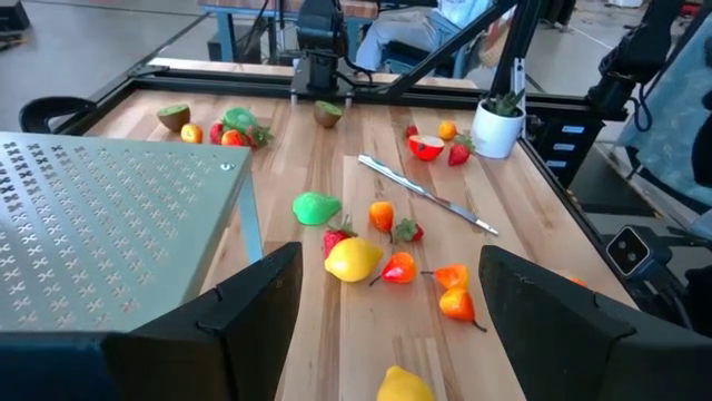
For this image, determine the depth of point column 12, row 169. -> about 23.6 centimeters
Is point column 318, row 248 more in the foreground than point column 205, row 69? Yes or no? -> yes
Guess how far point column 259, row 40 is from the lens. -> about 244.8 centimeters
